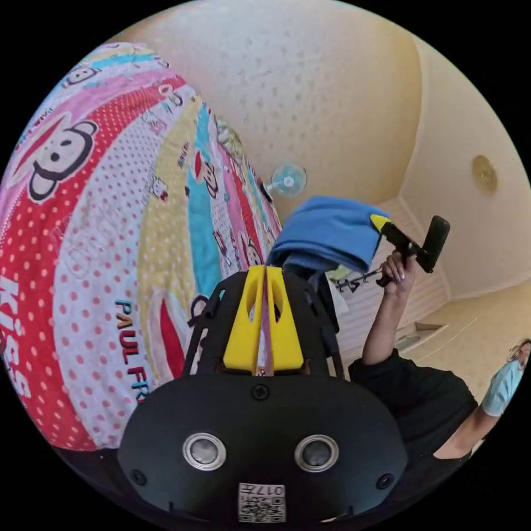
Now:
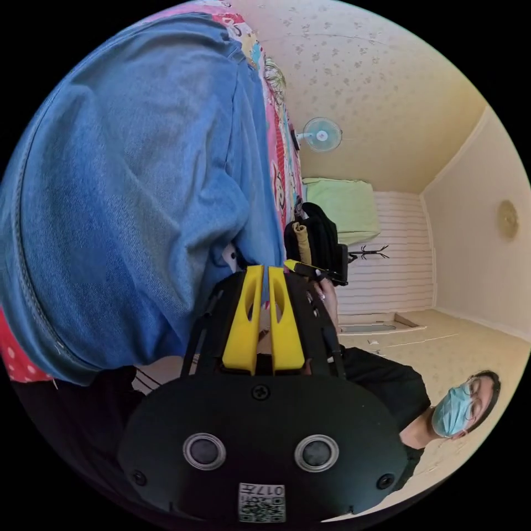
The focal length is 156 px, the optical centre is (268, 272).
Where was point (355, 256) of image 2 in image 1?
[357, 283]
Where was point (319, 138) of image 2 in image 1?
[287, 184]
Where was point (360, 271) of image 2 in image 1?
[368, 295]
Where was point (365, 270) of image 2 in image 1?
[372, 292]
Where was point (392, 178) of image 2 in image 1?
[367, 194]
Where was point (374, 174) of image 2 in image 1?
[350, 198]
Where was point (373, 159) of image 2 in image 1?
[343, 184]
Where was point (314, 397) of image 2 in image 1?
on the gripper
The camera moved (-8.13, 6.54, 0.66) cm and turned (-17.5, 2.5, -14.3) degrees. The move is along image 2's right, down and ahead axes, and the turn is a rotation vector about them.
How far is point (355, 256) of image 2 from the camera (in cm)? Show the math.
Same point in image 1: (357, 283)
Lens distortion: too large to triangulate
Depth ≈ 209.2 cm
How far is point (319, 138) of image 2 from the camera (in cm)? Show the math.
Same point in image 1: (287, 184)
Lens distortion: too large to triangulate
Depth ≈ 100.6 cm
